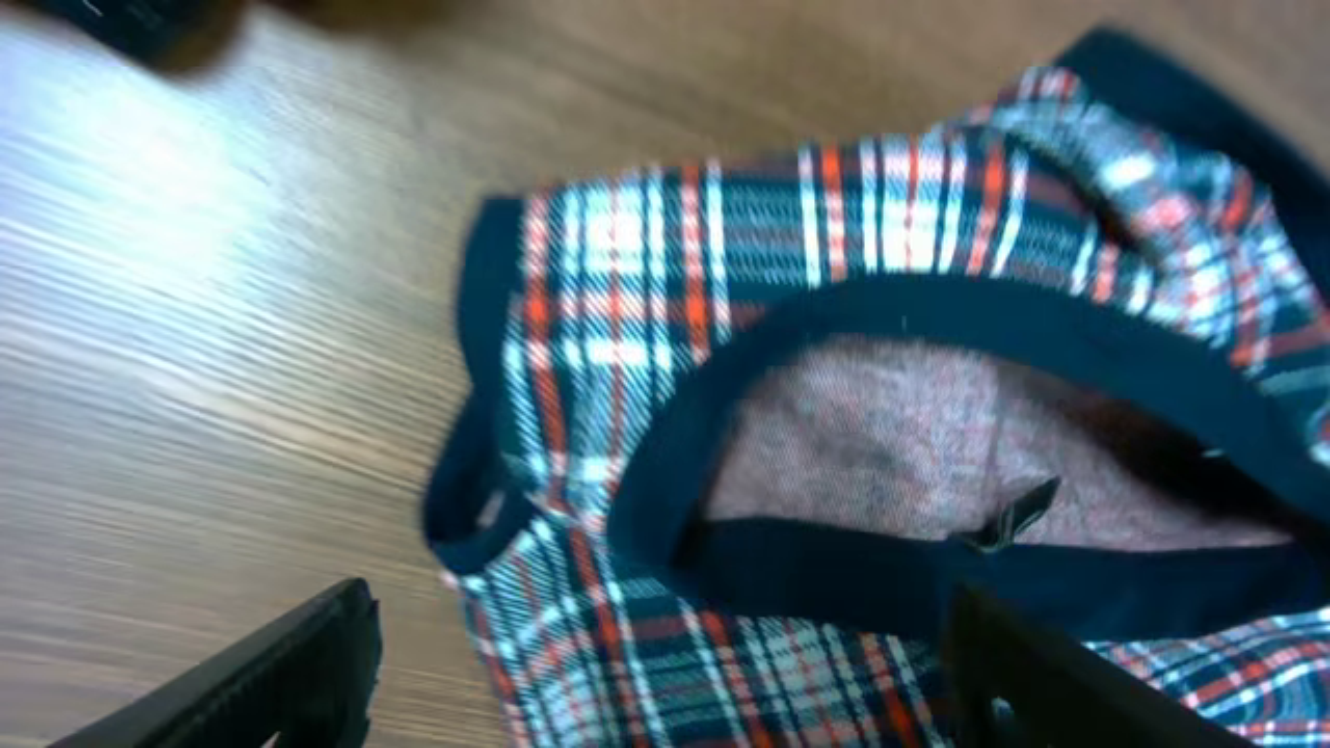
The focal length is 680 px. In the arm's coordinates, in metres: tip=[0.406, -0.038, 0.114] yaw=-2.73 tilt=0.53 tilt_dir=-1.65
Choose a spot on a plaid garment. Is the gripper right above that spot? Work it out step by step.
Plaid garment: at (668, 250)
Going straight down, the gripper lands at: (586, 521)
Offset right in the picture ≈ 0.019 m
Offset up in the picture ≈ 0.065 m
Picture right, in the arm's axes = (cos(yaw), sin(yaw)) = (cos(-2.73), sin(-2.73)) = (-0.916, -0.400)
Picture up, in the arm's axes = (-sin(yaw), cos(yaw)) = (0.400, -0.916)
Move = offset right × picture right + offset up × picture up = 0.019 × (-0.916, -0.400) + 0.065 × (0.400, -0.916) = (0.009, -0.067) m
Goal = tip + move = (0.406, -0.038) + (0.009, -0.067) = (0.415, -0.105) m
Length of the move = √(0.009² + (-0.067)²) = 0.068 m
Lined up (within 0.02 m)? 0.068 ≥ 0.02, so no
